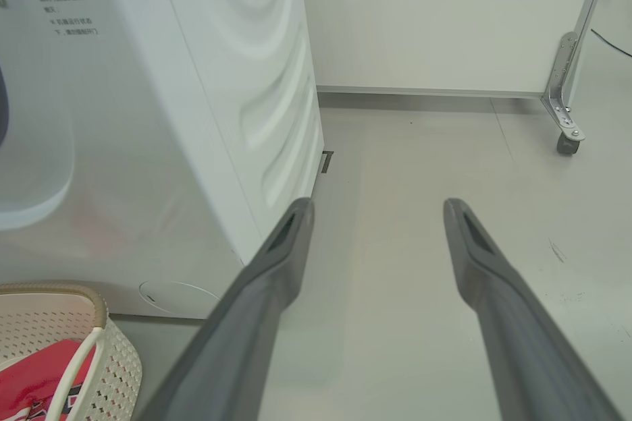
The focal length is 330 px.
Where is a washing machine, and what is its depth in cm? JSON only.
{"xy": [126, 158], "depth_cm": 27.2}
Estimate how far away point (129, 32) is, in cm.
20.5
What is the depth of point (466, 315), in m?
0.507
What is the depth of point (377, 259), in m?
0.591
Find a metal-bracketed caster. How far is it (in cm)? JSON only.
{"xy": [570, 138], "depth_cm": 74.3}
